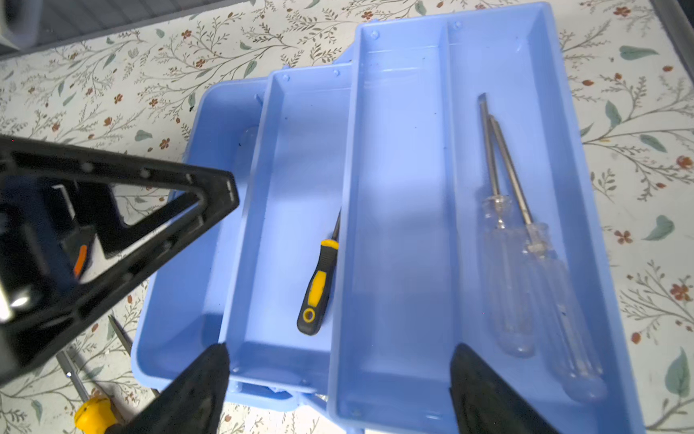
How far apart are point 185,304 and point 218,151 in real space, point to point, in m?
0.154
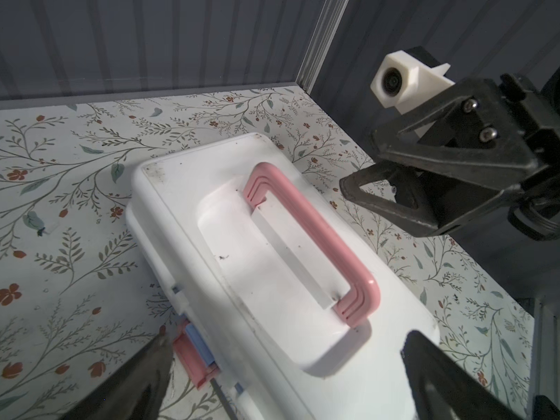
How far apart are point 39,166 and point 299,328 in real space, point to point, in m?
0.347
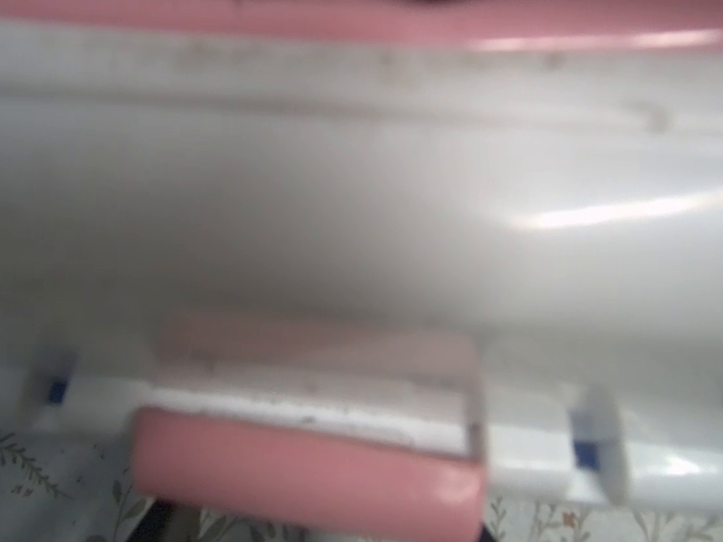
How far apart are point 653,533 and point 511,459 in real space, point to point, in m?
0.106
